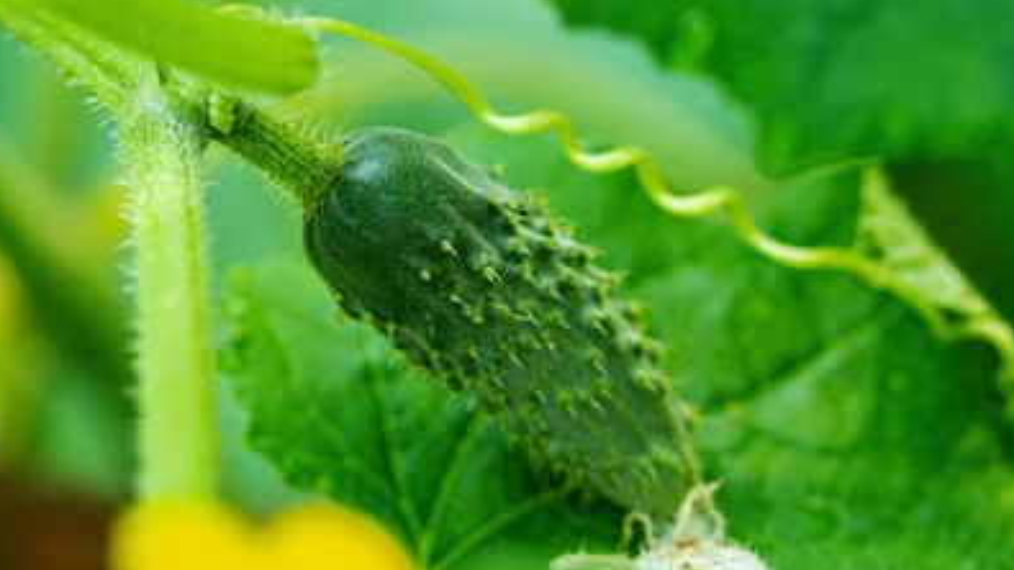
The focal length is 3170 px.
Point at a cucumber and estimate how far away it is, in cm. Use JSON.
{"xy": [504, 314], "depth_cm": 36.0}
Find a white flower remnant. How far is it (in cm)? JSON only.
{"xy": [686, 561], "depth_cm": 36.6}
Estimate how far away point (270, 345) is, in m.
0.399
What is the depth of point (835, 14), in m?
0.330
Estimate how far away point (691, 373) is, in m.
0.410
